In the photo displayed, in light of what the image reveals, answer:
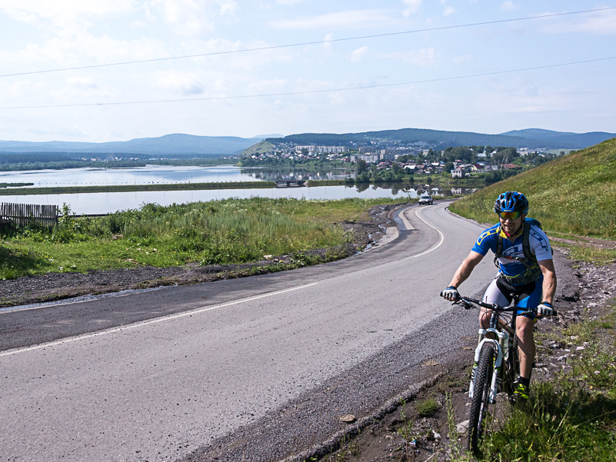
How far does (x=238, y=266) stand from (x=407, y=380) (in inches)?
406

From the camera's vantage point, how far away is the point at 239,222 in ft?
86.0

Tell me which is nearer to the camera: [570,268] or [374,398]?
[374,398]

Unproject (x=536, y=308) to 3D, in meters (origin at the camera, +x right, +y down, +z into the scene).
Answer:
(1.99, 0.68, 4.39)

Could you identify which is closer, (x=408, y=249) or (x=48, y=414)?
(x=48, y=414)

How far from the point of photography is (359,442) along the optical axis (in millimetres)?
4382

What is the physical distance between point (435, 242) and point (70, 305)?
1916 cm

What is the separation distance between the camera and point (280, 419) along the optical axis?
4687 mm

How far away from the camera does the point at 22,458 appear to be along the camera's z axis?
3.88 meters

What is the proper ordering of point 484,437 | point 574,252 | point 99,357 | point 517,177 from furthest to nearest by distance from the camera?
1. point 517,177
2. point 574,252
3. point 99,357
4. point 484,437

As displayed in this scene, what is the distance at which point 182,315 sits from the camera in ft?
28.2

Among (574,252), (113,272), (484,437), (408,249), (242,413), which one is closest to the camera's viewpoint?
(484,437)

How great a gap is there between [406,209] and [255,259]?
149 feet

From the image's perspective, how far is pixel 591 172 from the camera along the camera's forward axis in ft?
152

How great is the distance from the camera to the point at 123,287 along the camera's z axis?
37.7ft

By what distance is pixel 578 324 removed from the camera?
8.02 meters

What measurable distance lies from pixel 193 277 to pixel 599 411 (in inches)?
402

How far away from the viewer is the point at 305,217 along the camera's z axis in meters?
45.3

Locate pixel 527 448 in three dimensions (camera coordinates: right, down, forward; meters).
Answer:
(1.73, 1.72, 3.97)

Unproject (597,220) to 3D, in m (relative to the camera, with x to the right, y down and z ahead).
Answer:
(15.79, -0.59, 27.46)

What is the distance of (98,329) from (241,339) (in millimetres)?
2309

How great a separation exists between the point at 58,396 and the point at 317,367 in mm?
2872

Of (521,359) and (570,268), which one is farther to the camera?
(570,268)
